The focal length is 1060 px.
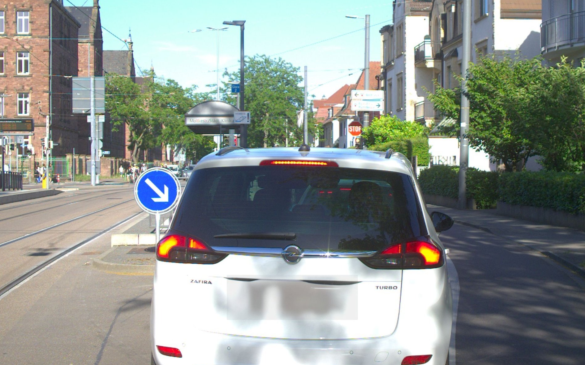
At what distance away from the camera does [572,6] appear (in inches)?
1515

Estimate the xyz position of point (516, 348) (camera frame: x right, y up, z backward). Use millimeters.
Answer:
(1959, -1443, -9280)

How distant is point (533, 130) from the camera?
3075cm

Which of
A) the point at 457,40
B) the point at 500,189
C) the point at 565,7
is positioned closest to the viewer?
the point at 500,189

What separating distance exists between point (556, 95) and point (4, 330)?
21.7 metres

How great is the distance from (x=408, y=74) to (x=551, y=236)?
4762 centimetres

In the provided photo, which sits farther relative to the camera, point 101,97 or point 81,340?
point 101,97

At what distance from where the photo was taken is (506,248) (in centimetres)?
2022

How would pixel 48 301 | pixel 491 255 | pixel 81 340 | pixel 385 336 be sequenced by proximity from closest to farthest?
pixel 385 336
pixel 81 340
pixel 48 301
pixel 491 255

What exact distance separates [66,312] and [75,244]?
30.0 ft

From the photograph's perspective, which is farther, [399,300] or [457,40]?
[457,40]

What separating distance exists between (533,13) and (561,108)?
2191cm

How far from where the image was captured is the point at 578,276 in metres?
15.4

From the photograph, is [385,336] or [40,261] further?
[40,261]

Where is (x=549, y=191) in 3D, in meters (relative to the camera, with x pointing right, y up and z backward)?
(6.49, -0.22, -26.80)

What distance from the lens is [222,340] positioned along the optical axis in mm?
5885

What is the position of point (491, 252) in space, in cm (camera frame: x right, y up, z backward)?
(362, -126, -1934)

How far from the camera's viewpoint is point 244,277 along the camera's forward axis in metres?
5.87

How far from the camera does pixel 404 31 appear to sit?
71.0 m

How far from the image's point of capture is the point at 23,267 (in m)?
15.6

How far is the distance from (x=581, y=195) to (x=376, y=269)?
1969cm

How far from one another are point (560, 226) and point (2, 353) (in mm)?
18825

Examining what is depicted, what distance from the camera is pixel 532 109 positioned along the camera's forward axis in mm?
30281
